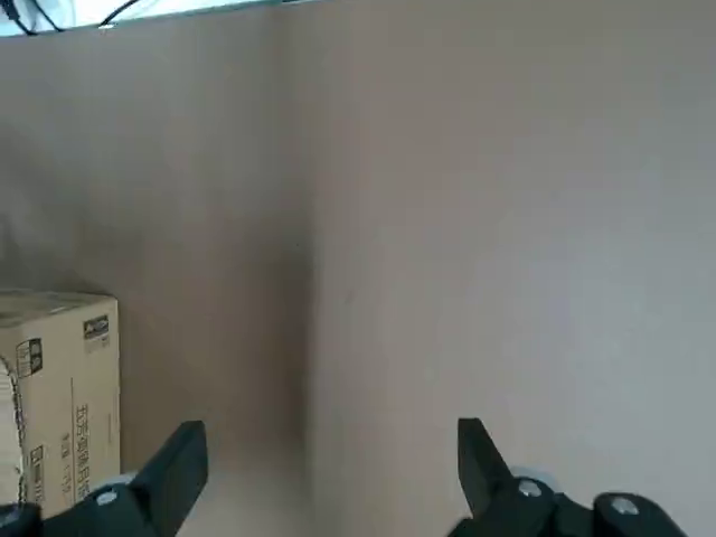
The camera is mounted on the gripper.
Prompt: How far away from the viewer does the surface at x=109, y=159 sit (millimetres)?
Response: About 569 mm from the camera.

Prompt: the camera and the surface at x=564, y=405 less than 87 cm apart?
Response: Yes.

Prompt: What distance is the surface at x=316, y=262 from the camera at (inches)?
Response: That's 22.3 in.

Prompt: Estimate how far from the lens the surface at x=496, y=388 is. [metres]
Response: The depth is 0.567 m.

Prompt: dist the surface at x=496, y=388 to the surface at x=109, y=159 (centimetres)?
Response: My estimate is 59.3 cm.

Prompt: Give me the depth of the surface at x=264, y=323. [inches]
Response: That's 22.8 in.

